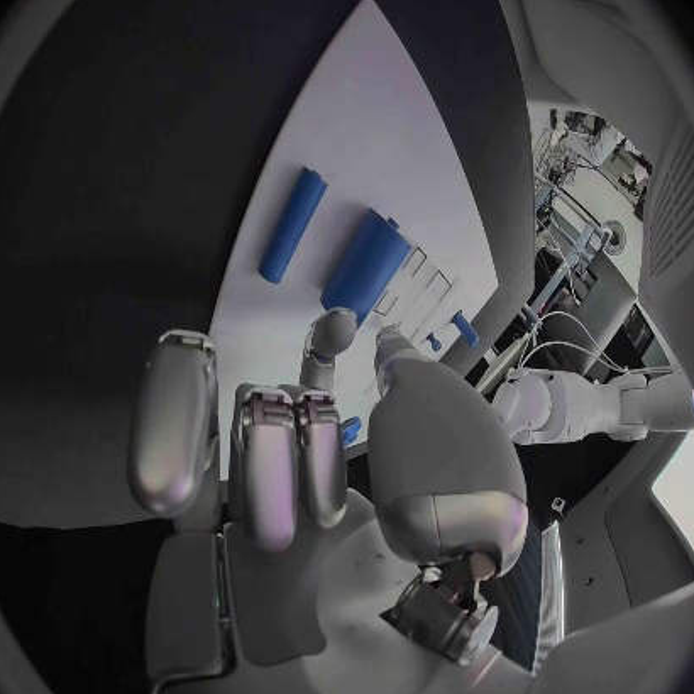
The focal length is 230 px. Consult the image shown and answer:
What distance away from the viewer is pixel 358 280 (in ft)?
0.434

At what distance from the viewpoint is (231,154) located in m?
0.081

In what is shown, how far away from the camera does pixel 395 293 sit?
183mm

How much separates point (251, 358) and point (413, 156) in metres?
0.156

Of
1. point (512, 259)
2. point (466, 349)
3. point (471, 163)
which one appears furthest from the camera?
point (466, 349)

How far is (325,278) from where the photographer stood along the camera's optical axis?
151mm

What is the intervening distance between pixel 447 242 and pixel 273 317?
166mm

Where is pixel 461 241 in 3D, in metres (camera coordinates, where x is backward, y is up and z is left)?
(-0.207, 0.087, -0.116)

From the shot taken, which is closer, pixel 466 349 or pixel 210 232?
pixel 210 232

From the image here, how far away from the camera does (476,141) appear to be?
14.0 cm

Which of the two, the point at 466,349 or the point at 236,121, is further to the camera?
the point at 466,349

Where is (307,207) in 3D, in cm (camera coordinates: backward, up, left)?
(-10.0, 5.3, 1.8)

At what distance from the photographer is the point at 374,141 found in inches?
4.24

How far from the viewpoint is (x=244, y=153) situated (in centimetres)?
8.4

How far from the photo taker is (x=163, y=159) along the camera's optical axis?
6.5 cm

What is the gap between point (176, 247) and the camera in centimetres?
9.1

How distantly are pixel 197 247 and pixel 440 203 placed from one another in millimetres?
172

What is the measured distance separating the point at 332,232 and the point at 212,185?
0.233 ft

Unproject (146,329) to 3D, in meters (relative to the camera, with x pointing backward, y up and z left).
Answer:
(-0.104, 0.010, 0.119)

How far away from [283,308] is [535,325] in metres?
1.463

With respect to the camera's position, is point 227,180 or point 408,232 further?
point 408,232

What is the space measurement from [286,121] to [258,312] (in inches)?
3.54

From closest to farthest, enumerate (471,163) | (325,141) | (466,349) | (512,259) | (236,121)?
(236,121) → (325,141) → (471,163) → (512,259) → (466,349)
